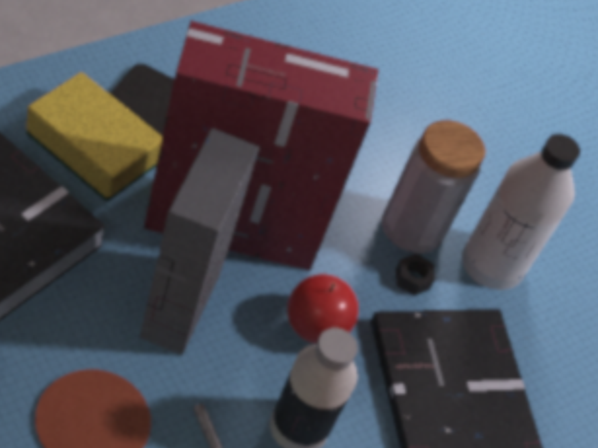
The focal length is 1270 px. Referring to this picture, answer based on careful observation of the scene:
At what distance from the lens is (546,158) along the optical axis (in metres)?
1.088

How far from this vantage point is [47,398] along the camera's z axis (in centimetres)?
102.1

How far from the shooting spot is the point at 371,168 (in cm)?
125.8

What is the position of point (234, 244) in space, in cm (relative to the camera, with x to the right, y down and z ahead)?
(-5.8, 1.9, 114.9)

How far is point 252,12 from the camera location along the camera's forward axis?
4.443 feet

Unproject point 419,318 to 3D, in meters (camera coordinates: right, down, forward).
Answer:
(0.108, 0.085, 1.140)

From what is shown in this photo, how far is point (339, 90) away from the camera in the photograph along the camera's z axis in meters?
1.019

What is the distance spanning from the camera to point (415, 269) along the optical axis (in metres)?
1.189

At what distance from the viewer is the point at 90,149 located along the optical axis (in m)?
1.144

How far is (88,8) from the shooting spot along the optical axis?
2.411 meters

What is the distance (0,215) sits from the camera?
108.8 cm
